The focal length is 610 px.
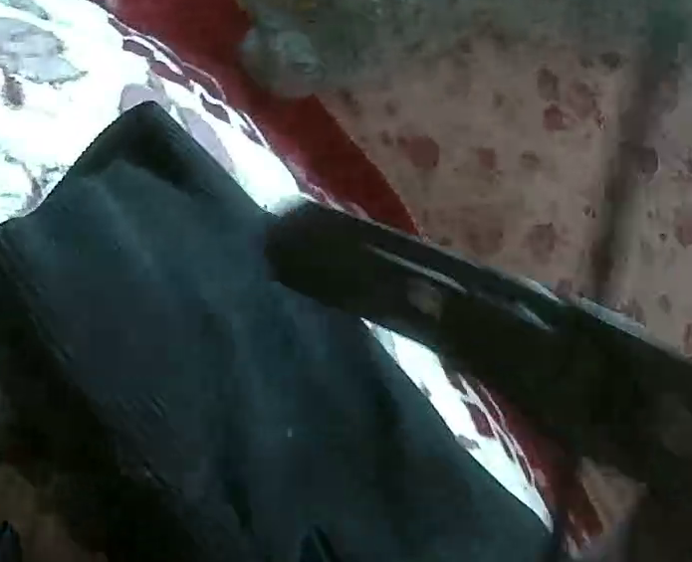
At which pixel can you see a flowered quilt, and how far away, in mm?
(516, 137), 471 mm

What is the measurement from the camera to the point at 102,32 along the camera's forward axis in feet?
1.008

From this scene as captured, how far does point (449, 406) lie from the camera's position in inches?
12.66

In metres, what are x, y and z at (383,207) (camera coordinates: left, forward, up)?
(-0.028, 0.436, 0.052)

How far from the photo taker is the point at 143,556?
108 mm

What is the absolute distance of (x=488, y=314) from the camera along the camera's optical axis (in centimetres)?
9.9

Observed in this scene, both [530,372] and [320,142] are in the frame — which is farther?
[320,142]

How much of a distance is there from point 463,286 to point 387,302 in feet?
0.054

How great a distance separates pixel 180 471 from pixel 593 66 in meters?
0.512

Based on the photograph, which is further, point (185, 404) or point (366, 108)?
point (366, 108)

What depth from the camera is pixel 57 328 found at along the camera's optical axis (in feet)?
0.327

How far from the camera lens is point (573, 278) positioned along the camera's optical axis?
484 millimetres

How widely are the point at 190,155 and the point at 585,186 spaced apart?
1.373 feet

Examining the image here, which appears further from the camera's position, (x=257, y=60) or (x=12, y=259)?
(x=257, y=60)

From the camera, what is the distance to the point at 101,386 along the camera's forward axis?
102mm

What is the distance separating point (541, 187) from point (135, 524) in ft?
1.441

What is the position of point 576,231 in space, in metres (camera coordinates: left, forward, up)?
(-0.194, 0.484, 0.046)

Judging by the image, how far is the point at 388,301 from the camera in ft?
0.382
